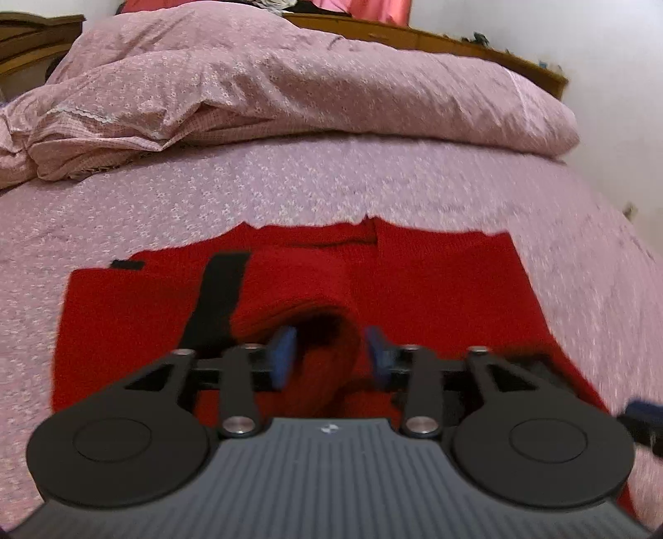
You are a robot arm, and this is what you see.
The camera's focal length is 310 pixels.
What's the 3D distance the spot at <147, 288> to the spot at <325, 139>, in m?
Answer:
0.43
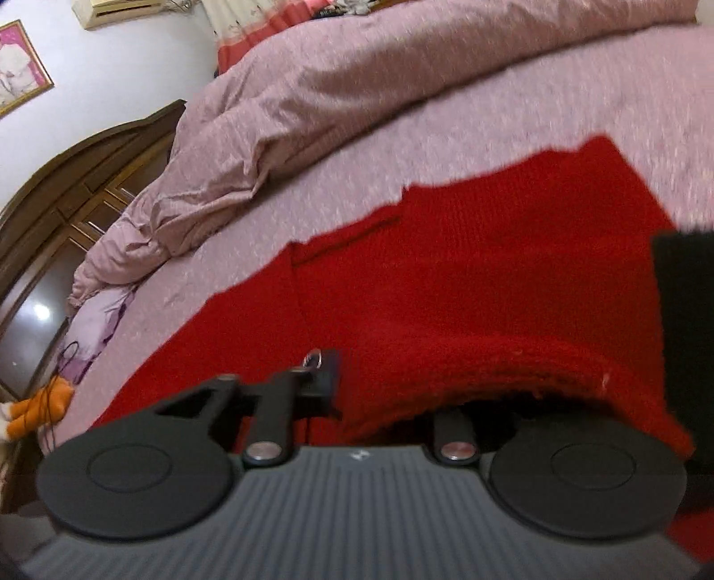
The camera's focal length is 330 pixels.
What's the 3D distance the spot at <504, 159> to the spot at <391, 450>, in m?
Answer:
0.29
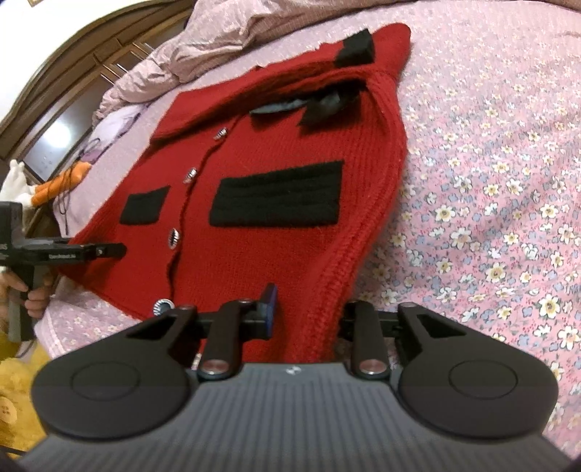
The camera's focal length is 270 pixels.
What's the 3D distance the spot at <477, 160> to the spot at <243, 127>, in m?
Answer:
0.24
